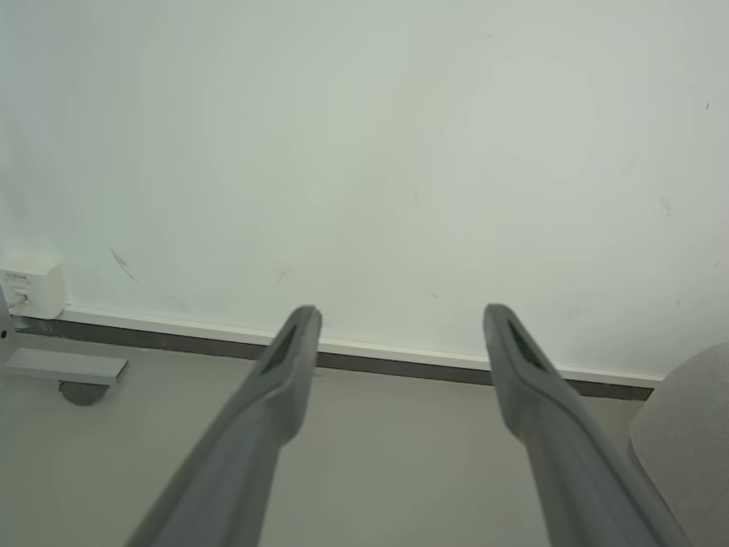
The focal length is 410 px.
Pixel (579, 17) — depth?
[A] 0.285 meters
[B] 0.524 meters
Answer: [B] 0.524 meters
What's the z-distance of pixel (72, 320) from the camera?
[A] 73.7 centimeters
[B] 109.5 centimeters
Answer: [A] 73.7 centimeters
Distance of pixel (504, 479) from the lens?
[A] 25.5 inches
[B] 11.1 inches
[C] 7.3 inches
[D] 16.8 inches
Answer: [A] 25.5 inches
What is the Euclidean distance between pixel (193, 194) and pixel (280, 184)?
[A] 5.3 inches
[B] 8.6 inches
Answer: [A] 5.3 inches
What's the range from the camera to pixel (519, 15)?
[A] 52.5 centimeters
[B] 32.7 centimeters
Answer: [A] 52.5 centimeters
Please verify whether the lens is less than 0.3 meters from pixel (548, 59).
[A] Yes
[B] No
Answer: [B] No
